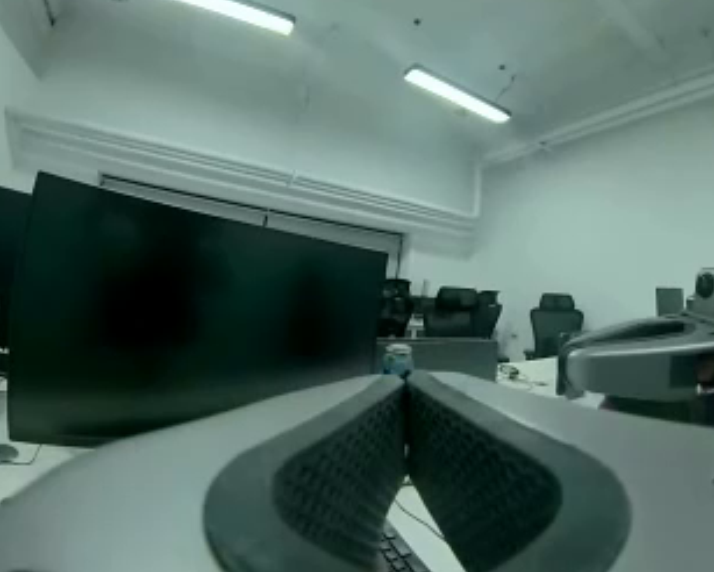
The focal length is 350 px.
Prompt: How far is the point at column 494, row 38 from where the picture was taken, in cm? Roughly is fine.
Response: 259 centimeters

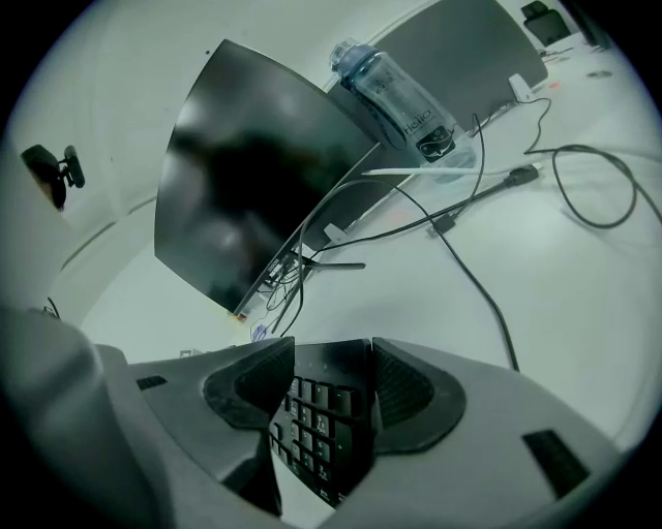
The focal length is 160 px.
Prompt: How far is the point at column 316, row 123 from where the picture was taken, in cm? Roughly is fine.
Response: 19 centimeters

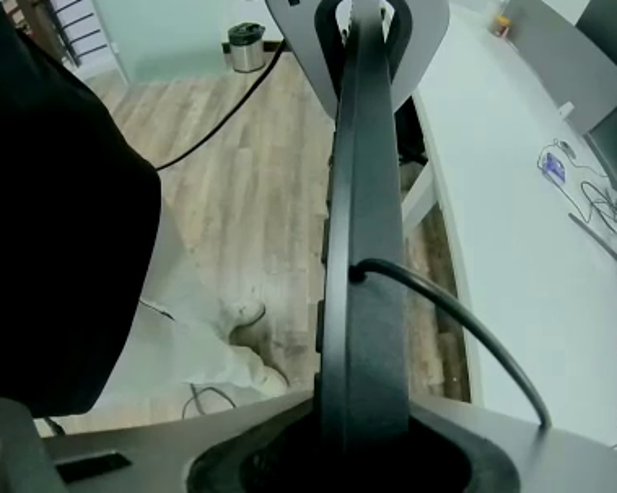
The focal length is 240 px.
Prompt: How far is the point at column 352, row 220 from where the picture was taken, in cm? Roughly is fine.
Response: 9 centimeters

